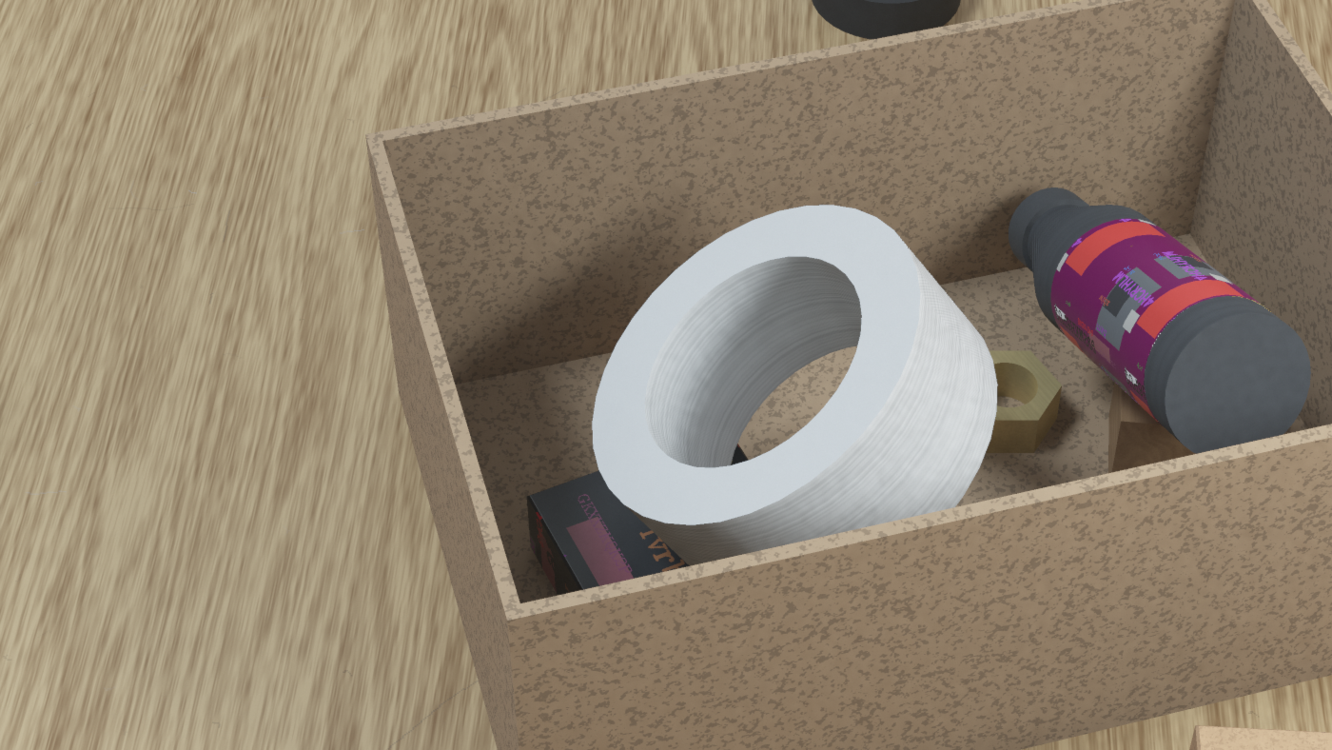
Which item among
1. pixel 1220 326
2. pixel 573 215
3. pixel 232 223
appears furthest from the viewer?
pixel 232 223

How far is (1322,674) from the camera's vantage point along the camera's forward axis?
80.4 cm

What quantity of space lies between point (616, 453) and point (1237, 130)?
260 mm

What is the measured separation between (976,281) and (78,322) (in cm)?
32.4

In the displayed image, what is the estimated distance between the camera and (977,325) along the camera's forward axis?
907 millimetres

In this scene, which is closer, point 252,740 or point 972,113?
point 252,740

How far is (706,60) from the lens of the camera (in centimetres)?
101.3

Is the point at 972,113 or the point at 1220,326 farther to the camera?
the point at 972,113

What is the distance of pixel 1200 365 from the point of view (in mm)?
749

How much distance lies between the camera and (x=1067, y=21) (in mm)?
845

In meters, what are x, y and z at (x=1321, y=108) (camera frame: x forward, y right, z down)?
(0.812, 0.208, -0.085)

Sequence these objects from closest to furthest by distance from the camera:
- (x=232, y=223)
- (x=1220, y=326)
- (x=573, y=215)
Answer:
(x=1220, y=326) < (x=573, y=215) < (x=232, y=223)

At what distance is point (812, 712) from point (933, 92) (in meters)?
0.23

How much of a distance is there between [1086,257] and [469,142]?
0.20 metres

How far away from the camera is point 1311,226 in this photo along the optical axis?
0.84 m

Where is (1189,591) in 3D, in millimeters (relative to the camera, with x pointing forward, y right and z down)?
(750, 154, 64)

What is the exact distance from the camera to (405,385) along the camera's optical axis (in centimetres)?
85.4

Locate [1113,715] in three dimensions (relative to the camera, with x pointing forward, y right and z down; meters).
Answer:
(0.788, 0.138, 0.105)

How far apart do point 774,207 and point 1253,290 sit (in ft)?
0.56

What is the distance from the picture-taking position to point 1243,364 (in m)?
0.75

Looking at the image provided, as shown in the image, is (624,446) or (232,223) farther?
(232,223)

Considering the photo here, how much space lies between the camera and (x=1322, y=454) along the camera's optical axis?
0.72m

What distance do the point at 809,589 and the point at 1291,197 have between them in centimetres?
25.3
